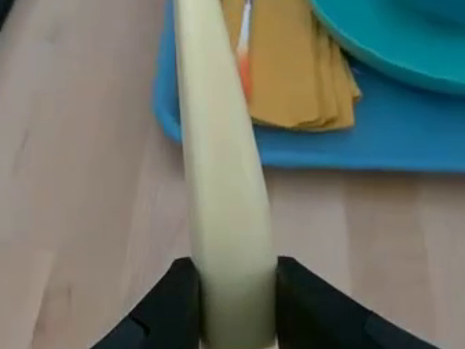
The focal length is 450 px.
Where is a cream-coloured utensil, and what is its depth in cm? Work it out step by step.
Location: (230, 213)
Endpoints: (184, 151), (255, 141)
Apparent span = √((255 - 184)² + (151 - 141)²) = 72 px
Real span ≈ 1.8 cm
Distance = focal length · real span / apparent span = 450 · 1.8 / 72 = 11.2 cm
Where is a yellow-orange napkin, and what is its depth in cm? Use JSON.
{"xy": [306, 92], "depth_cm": 32.8}
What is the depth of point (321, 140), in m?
0.32
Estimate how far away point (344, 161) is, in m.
0.29
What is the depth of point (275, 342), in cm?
10.2
